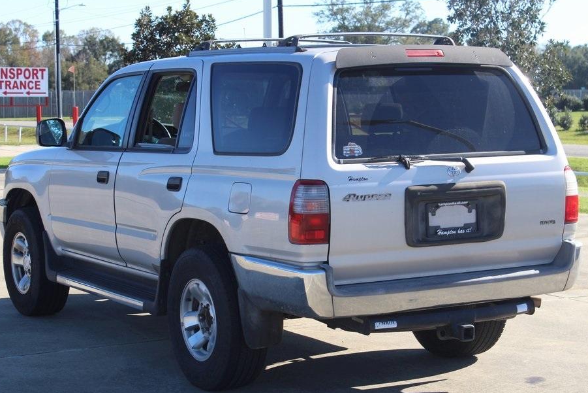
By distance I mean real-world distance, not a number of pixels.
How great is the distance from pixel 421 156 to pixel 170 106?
214cm

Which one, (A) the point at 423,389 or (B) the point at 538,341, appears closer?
(A) the point at 423,389

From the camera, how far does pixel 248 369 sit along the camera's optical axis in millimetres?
5358

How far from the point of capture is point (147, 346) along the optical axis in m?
6.59

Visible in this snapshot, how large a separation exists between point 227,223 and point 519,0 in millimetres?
19163

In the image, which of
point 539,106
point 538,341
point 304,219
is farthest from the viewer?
point 538,341

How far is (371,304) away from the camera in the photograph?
4.80 metres

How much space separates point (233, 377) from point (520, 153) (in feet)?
7.05

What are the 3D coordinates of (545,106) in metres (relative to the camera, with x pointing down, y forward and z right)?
(-2.33, 23.48, 6.52)

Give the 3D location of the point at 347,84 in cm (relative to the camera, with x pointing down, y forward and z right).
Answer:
(-62, 505, 30)

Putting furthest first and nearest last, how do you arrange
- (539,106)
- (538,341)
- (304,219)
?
(538,341) > (539,106) > (304,219)

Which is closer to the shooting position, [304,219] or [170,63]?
[304,219]

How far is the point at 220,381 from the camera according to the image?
5.33m

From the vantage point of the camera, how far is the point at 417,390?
5.61 meters

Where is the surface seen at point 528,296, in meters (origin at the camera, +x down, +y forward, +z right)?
(0.60, 5.41, 1.40)

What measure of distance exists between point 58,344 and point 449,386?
2.85m

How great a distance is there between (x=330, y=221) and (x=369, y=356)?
6.45 ft

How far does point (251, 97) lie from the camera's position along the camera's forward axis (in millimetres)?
5478

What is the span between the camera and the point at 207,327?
552 centimetres

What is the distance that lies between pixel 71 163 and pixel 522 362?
3605mm

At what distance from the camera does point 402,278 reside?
497 centimetres

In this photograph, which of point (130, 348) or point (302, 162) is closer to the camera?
point (302, 162)

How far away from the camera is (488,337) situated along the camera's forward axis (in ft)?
20.3
